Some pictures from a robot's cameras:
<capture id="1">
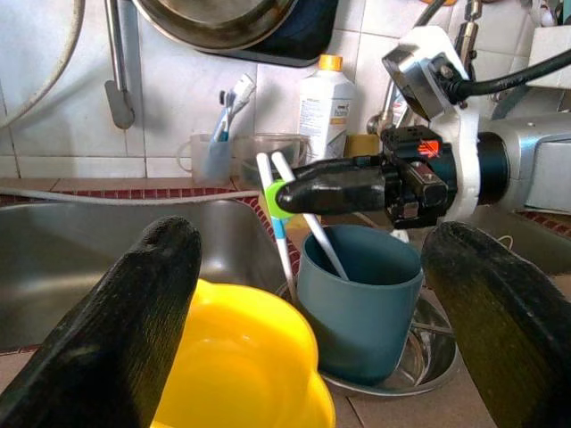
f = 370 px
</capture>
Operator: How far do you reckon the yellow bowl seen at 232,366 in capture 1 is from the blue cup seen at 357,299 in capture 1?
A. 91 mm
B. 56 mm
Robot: A. 91 mm
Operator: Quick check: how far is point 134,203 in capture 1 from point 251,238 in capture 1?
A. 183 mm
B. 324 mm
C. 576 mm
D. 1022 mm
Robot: A. 183 mm
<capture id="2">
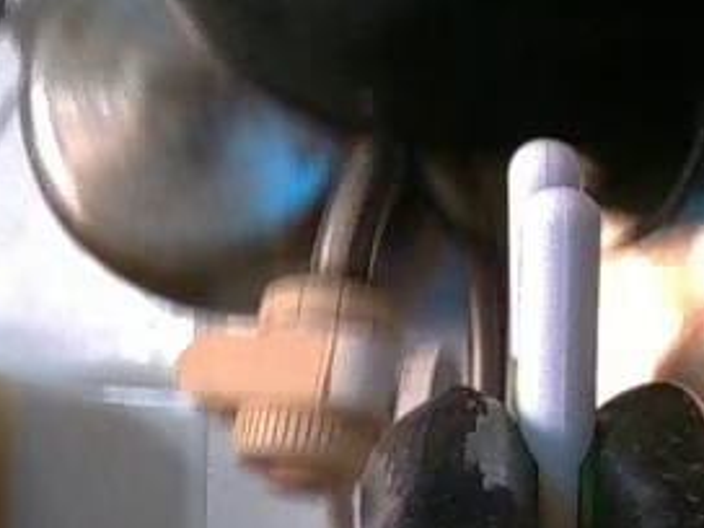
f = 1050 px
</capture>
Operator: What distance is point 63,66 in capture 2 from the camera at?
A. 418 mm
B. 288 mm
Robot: A. 418 mm
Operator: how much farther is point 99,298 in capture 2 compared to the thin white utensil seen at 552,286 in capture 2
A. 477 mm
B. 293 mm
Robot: A. 477 mm
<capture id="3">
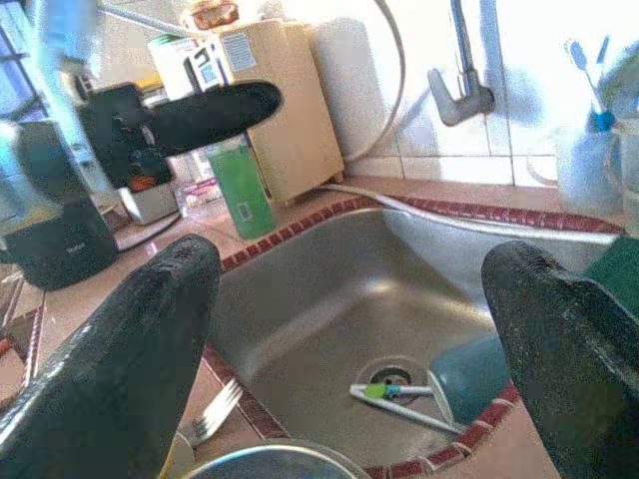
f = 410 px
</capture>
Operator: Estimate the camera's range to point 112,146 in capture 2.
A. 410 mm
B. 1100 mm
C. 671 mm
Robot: A. 410 mm
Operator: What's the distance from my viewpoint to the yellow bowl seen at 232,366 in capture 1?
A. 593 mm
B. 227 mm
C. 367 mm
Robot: B. 227 mm
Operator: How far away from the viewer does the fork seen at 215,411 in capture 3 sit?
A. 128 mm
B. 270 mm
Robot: B. 270 mm
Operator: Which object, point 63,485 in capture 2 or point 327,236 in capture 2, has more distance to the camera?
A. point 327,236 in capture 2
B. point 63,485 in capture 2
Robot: B. point 63,485 in capture 2
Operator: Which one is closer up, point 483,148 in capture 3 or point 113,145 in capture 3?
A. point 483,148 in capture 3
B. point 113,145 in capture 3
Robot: B. point 113,145 in capture 3
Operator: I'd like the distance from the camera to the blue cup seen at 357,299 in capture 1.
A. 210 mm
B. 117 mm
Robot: A. 210 mm
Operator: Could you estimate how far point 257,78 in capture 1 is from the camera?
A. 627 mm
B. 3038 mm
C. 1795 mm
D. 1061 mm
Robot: A. 627 mm
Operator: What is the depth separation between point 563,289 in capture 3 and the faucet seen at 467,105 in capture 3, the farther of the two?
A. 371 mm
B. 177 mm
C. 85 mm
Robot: A. 371 mm
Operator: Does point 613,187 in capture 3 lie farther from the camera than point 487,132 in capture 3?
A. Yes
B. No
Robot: B. No
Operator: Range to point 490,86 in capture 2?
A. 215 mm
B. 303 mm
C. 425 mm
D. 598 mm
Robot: B. 303 mm
